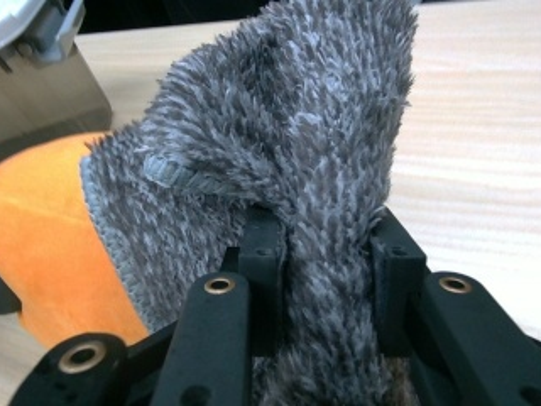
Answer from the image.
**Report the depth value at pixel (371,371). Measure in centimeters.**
The camera is 7.5 cm from pixel (371,371).

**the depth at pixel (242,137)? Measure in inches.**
I'd estimate 3.6 in.

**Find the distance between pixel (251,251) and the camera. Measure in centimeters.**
About 7.5 cm.

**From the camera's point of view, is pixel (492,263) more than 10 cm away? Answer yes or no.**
yes

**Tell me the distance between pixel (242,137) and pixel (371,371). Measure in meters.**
About 0.061 m apart.

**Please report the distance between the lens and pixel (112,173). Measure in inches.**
Approximately 3.9 in.

